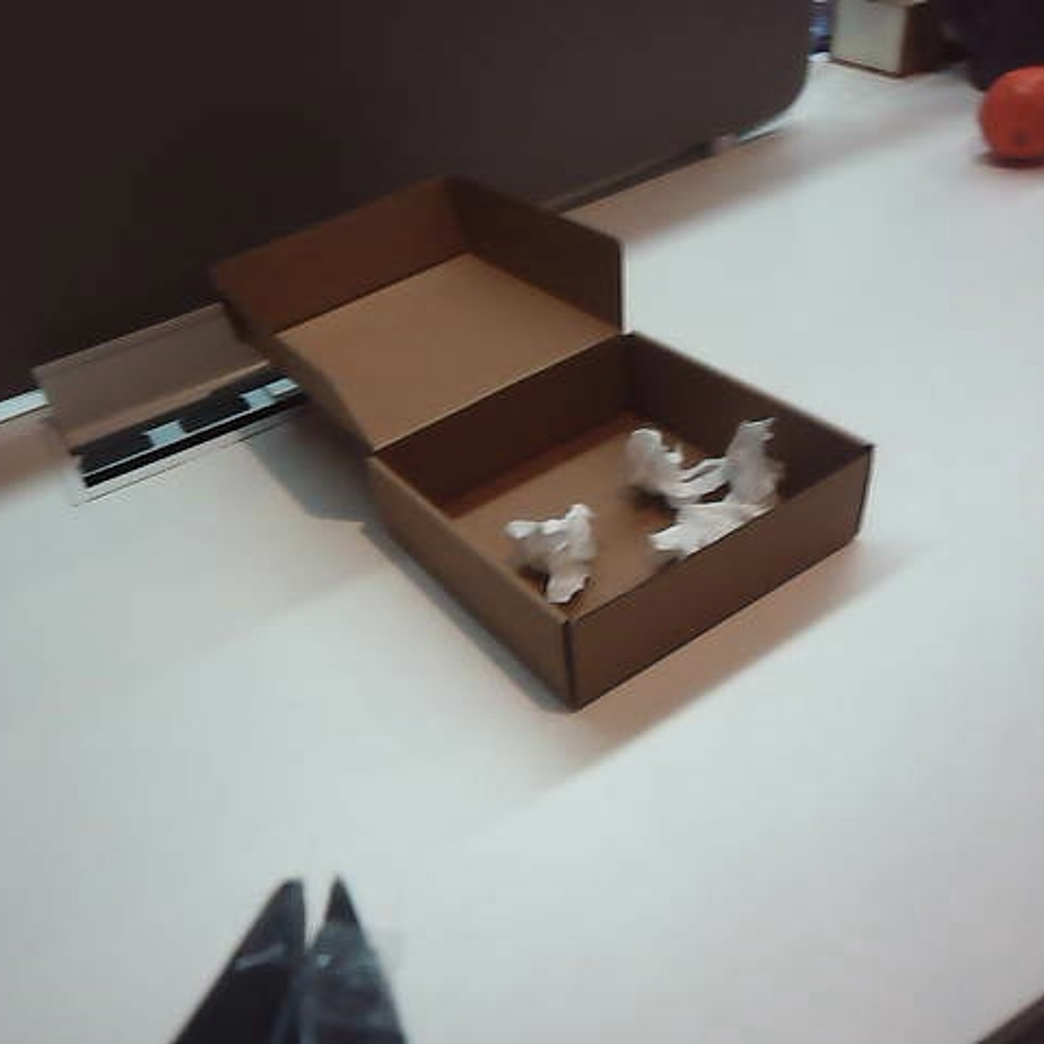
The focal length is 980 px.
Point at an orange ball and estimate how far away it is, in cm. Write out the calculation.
Location: (1032, 103)
Edges: (1029, 68), (1029, 159)
Size in pixels = 159 - 68 = 91 px
Real size ≈ 7.5 cm
Distance from the camera = focal length * real size / size in pixels = 980 * 7.5 / 91 = 80.8 cm
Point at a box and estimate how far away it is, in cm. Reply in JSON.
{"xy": [446, 316], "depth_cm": 69.5}
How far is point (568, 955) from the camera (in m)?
0.394
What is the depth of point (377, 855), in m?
0.441
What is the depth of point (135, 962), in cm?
42.1
